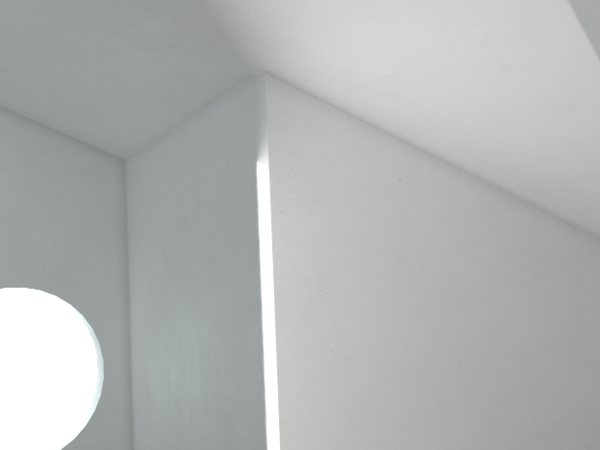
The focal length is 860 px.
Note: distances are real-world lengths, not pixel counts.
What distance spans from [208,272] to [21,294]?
20.7 feet

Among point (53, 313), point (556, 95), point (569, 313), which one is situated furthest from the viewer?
point (53, 313)

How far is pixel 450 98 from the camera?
357 centimetres

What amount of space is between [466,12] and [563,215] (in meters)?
1.99

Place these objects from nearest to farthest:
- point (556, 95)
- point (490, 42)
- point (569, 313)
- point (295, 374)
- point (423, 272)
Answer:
point (490, 42) < point (556, 95) < point (295, 374) < point (423, 272) < point (569, 313)

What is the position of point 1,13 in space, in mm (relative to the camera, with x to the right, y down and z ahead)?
(-1565, -1112, 4506)

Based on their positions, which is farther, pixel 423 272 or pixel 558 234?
pixel 558 234

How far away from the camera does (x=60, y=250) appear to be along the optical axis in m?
6.84

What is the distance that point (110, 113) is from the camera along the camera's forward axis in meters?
5.74

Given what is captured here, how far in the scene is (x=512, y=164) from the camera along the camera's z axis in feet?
13.3

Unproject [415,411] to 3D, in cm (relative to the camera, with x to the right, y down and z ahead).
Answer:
(56, 90, 418)

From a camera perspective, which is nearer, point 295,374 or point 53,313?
point 295,374

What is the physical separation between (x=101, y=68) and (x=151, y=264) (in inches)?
71.9

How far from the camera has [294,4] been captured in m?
3.22

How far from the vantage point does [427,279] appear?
13.9ft

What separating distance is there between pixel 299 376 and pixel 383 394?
1.47 feet

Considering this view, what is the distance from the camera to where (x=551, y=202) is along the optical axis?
4389mm

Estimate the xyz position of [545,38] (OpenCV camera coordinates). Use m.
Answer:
(0.81, -0.61, 2.83)

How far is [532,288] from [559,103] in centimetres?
148

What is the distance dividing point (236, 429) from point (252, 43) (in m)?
1.99

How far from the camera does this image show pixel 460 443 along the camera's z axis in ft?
14.0

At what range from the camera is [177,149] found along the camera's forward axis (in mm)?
5486
